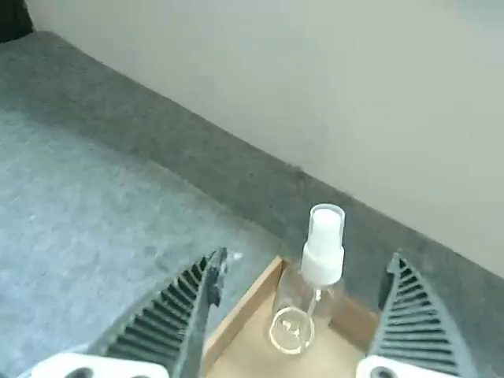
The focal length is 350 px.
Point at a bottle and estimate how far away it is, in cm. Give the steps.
Pixel: (310, 290)
Opposite edges: (286, 268), (343, 294)
Span in the image = √((343 - 286)² + (294 - 268)²) = 63 px
True span ≈ 3.8 cm
Depth = focal length × true span / span in the image = 350 × 3.8 / 63 = 21.1 cm
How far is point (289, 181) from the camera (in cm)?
38.9
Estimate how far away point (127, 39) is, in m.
0.440
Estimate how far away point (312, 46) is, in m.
0.303
